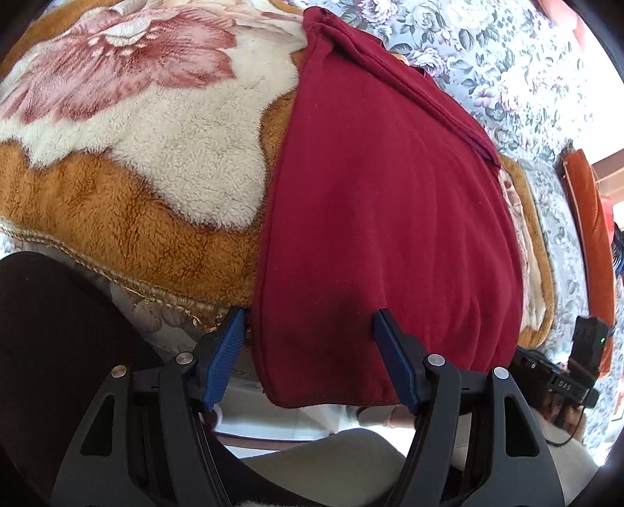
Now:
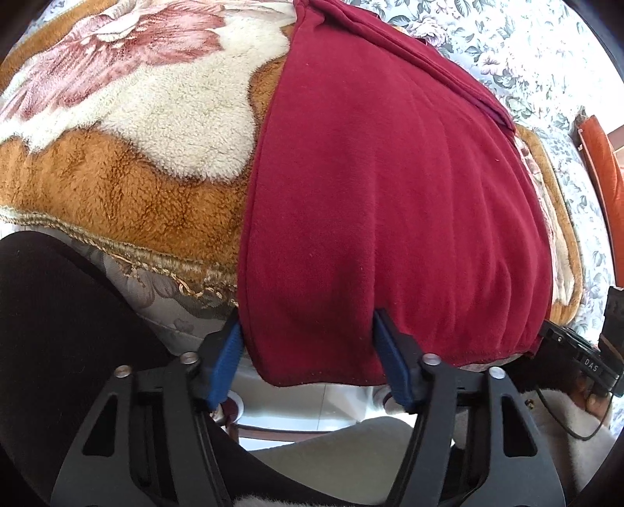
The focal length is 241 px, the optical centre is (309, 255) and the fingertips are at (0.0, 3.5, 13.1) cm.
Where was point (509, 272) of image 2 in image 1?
[479, 309]
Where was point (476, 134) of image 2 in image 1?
[462, 175]
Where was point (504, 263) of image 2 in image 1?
[476, 301]
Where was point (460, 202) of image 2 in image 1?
[441, 248]
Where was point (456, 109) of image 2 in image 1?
[446, 148]
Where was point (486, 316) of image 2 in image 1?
[457, 346]
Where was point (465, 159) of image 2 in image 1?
[448, 202]
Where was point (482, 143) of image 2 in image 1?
[466, 183]
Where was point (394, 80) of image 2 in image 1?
[392, 122]
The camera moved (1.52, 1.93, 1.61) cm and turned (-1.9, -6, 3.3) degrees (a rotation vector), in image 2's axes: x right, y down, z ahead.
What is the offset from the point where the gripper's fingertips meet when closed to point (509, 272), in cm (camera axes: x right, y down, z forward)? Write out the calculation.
Same point in image 1: (479, 309)
Lens distortion: too large to triangulate
Depth ≈ 15.0 cm
Right of the camera ≈ 16.8 cm
Down from the camera ≈ 1.4 cm
From the fingertips = (right, down, depth) − fingertips = (16.8, 1.4, 15.0) − (0.0, 3.5, 13.1) = (16.8, -2.1, 1.9) cm
Between the fingers? no
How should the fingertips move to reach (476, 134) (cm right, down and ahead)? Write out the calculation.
Same point in image 1: (462, 175)
Lens distortion: too large to triangulate
Depth ≈ 17.6 cm
Right of the camera ≈ 16.8 cm
Down from the camera ≈ -12.2 cm
From the fingertips = (right, down, depth) − fingertips = (16.8, -12.2, 17.6) − (0.0, 3.5, 13.1) = (16.8, -15.7, 4.5) cm
Between the fingers? no
